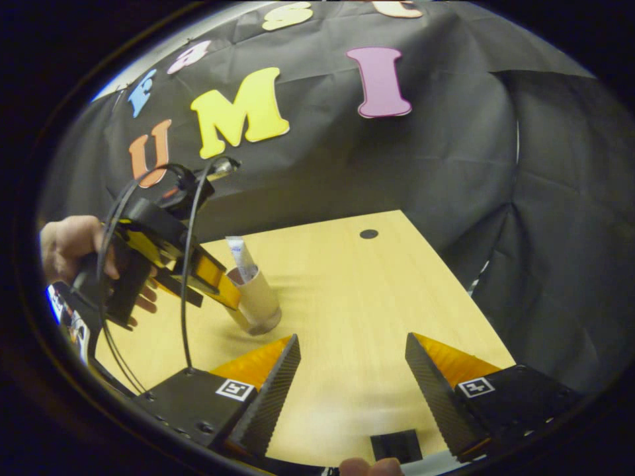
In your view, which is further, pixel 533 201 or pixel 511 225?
pixel 511 225

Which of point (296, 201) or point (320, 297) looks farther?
point (296, 201)

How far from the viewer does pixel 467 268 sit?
0.78 meters

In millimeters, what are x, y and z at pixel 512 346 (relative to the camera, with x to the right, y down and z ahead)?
(838, 561, 504)

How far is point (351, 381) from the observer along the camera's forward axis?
24.0cm

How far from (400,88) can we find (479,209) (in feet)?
1.87

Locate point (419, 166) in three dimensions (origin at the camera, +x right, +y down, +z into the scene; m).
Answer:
(0.330, -0.274, 0.606)

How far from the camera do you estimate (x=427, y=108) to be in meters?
0.49

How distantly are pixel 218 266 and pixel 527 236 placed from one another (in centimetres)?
90.9

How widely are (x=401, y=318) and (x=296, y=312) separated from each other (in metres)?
0.21

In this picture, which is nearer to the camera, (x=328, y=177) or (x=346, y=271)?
(x=346, y=271)

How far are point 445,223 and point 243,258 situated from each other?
2.305 feet

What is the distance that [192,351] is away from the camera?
32.5 cm

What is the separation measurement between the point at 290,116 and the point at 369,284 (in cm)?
60.7

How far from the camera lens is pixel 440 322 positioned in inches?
11.29

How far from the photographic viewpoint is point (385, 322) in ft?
1.08

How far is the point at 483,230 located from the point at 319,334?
0.77m

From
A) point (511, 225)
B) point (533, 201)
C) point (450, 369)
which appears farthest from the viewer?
point (511, 225)

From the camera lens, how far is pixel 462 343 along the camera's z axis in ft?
0.77

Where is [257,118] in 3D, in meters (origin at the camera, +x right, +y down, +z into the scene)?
(-0.218, -0.445, 0.577)

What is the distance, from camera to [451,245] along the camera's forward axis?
0.73 meters

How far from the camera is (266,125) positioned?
591 millimetres

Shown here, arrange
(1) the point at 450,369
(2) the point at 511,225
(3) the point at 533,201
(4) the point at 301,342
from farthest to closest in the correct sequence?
(2) the point at 511,225 > (3) the point at 533,201 > (4) the point at 301,342 > (1) the point at 450,369
